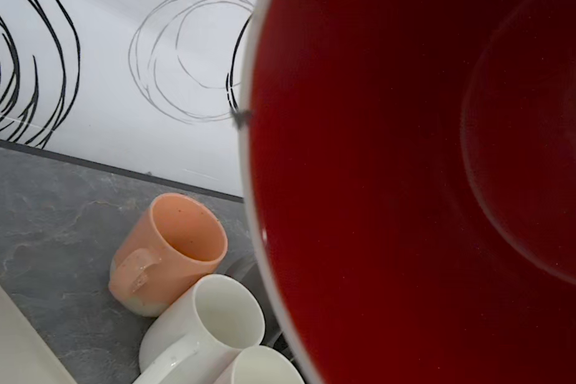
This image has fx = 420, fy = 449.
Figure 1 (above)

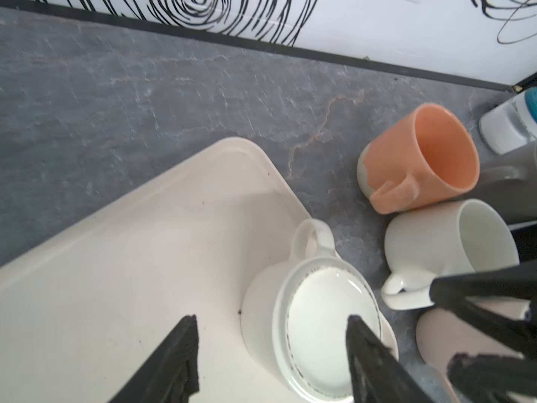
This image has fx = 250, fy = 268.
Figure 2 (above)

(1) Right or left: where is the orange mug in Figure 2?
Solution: right
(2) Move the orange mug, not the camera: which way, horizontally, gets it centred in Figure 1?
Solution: right
